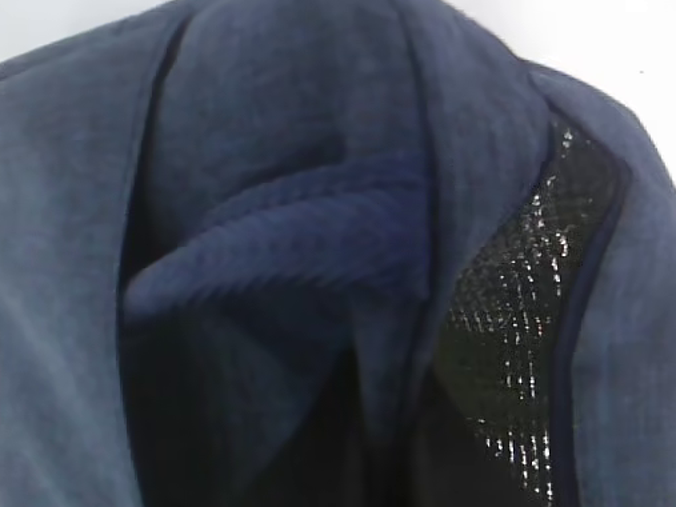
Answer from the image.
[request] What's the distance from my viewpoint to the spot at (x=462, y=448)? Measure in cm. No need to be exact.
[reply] 8 cm
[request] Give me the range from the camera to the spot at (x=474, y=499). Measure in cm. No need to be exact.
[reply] 7 cm
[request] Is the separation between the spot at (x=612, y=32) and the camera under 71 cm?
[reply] yes
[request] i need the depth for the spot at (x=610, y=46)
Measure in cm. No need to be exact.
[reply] 39 cm
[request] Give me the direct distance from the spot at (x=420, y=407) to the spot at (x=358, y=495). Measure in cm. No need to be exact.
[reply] 2 cm
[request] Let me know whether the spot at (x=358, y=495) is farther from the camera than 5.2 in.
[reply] no
